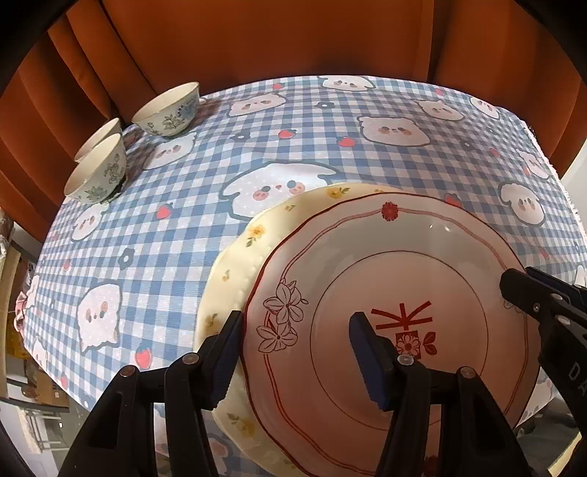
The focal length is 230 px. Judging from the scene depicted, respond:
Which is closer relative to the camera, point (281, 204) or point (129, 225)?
point (281, 204)

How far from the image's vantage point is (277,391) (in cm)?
9.5

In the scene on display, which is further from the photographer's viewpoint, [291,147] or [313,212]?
[291,147]

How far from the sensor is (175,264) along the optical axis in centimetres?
19.3

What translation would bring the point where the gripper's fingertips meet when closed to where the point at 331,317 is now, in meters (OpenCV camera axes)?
(0.021, 0.001, -0.004)

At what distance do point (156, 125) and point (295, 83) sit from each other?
26.8 centimetres

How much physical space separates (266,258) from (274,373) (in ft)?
0.213

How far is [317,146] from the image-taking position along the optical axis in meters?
0.244

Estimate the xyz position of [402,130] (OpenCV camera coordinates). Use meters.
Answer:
(0.147, -0.175, 0.253)

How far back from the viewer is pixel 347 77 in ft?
1.098

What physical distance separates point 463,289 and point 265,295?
127mm

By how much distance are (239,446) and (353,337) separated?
0.295 feet

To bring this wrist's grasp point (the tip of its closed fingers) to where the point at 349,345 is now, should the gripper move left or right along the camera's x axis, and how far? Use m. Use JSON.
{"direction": "right", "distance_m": 0.030}

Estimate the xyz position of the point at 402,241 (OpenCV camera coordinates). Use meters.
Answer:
(0.070, -0.010, 0.137)

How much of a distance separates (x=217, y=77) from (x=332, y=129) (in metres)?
0.312

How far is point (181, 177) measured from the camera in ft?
0.819

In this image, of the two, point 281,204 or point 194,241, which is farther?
point 194,241

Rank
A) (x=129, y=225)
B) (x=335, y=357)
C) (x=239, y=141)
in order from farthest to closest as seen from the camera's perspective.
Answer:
(x=239, y=141) → (x=129, y=225) → (x=335, y=357)

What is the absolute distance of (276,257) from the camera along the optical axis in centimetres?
12.8

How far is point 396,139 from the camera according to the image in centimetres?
24.3

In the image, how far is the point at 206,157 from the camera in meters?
0.260

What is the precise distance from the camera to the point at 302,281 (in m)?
0.128

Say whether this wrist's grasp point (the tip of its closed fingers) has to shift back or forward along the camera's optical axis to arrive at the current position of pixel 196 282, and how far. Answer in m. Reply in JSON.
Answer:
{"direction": "forward", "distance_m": 0.052}

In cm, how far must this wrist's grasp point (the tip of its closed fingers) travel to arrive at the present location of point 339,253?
4.6

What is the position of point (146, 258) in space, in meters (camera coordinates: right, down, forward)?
(-0.157, 0.003, 0.200)

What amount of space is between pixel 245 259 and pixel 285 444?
107mm

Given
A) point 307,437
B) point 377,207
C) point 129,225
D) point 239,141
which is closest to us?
point 307,437
